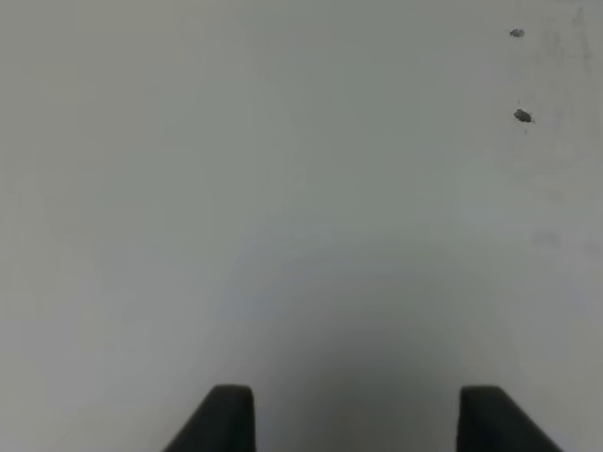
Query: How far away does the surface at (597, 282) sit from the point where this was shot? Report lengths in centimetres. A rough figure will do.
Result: 39 cm
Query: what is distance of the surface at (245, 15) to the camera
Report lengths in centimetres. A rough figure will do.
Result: 50 cm
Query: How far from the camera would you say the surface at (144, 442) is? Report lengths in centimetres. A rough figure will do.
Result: 35 cm
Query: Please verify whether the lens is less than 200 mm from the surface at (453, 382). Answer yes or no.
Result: No
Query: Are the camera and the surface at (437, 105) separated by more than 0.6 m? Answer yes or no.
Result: No
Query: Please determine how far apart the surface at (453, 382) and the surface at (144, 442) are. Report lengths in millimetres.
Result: 137 mm
